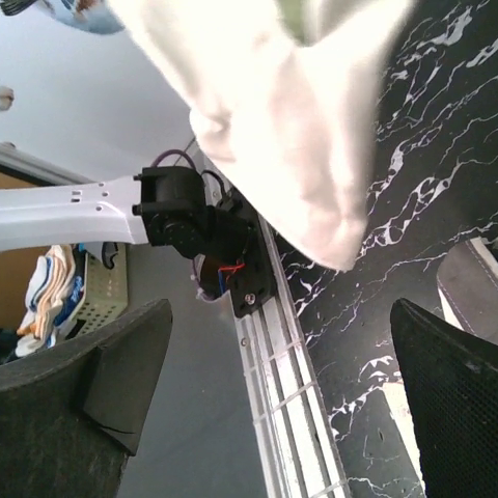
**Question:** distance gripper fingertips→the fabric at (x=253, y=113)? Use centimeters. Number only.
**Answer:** 10.2

